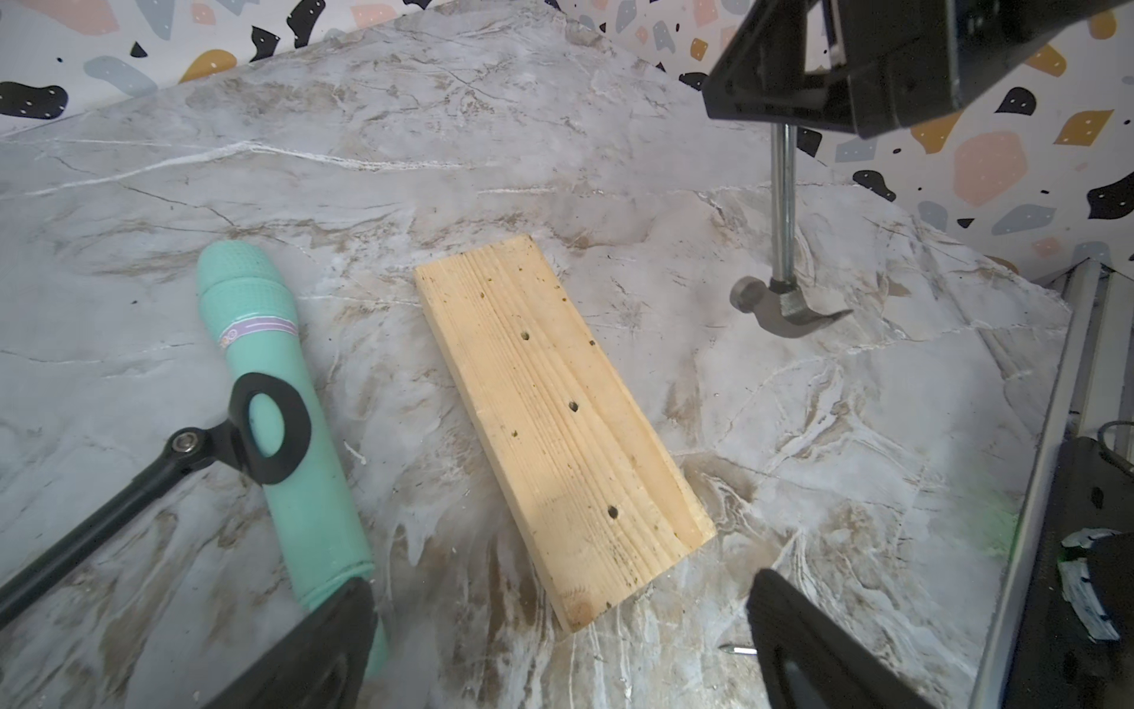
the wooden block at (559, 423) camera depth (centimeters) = 19.9
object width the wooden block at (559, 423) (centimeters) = 7.9
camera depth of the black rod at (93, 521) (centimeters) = 16.4
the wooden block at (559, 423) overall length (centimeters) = 19.6
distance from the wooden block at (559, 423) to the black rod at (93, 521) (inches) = 7.8
